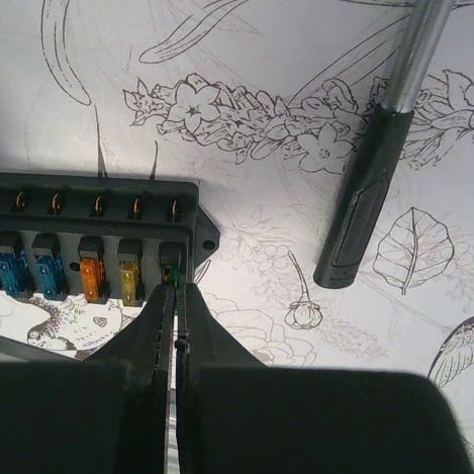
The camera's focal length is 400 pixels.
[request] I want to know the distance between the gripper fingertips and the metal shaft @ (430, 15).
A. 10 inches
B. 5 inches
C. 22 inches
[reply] B
